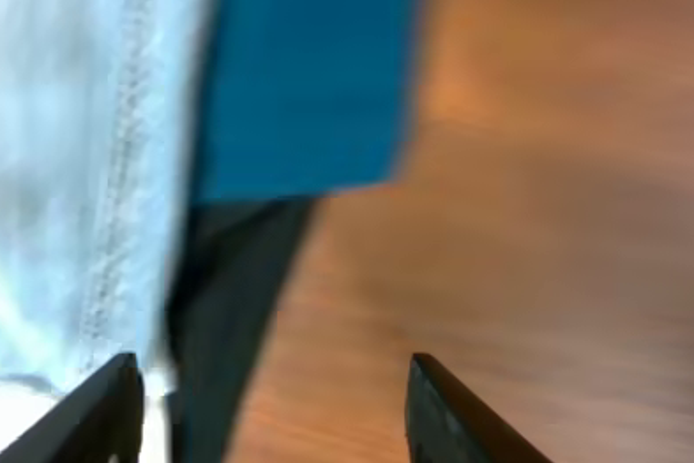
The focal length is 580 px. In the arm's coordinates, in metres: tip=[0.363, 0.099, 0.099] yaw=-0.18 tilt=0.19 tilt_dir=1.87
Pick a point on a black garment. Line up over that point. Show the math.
Black garment: at (244, 235)
Spot straight below the gripper: (302, 200)
Error right in the image ≈ -0.020 m
Error up in the image ≈ -0.014 m
Image right, in the arm's axes = (cos(yaw), sin(yaw)) = (cos(-0.18), sin(-0.18)) = (0.984, -0.179)
Image up, in the arm's axes = (-sin(yaw), cos(yaw)) = (0.179, 0.984)
Move = error right × image right + error up × image up = -0.020 × (0.984, -0.179) + (-0.014) × (0.179, 0.984) = (-0.022, -0.010) m
Goal = tip + move = (0.363, 0.099) + (-0.022, -0.010) = (0.341, 0.089) m
Distance to move = √((-0.022)² + (-0.010)²) = 0.024 m
Lined up to begin with (within 0.02 m)? 0.024 ≥ 0.02, so no
